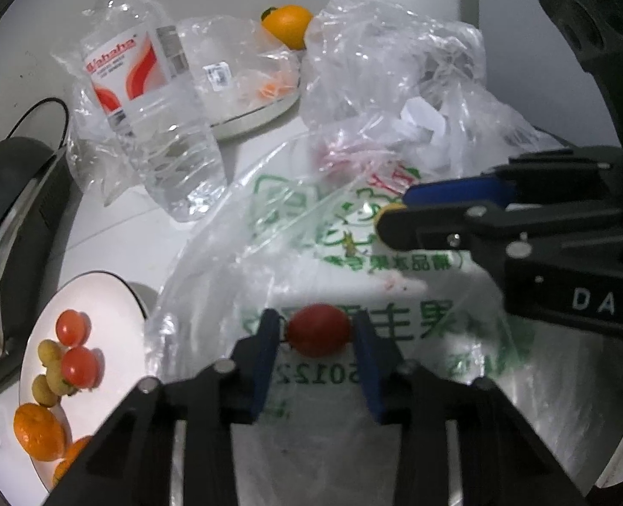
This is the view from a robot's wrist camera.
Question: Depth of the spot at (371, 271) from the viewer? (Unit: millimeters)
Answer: approx. 146 millimeters

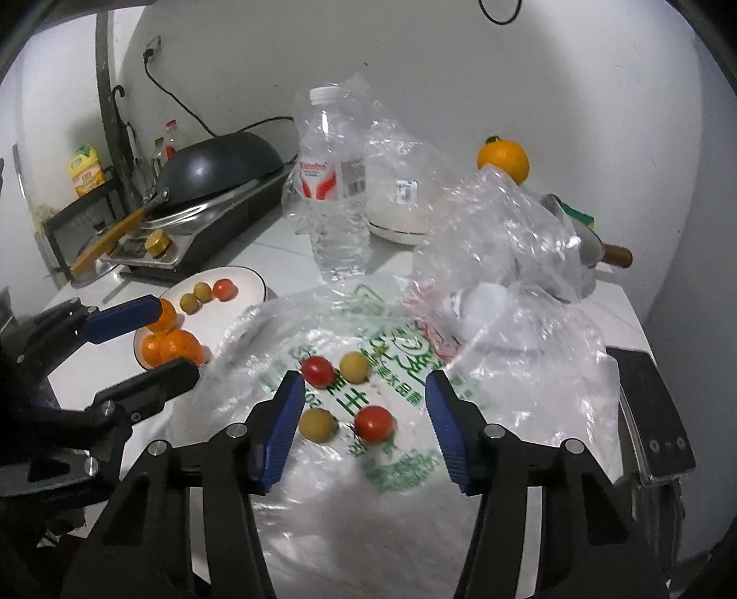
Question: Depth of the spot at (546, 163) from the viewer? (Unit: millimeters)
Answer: approx. 440 millimeters

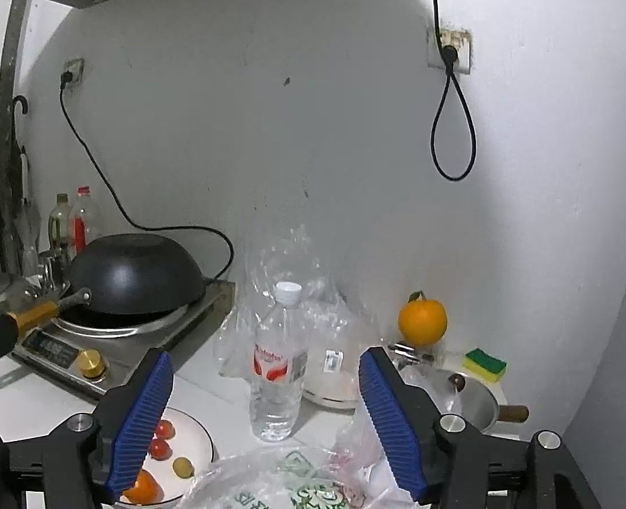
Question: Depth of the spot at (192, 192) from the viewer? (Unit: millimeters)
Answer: approx. 778 millimeters

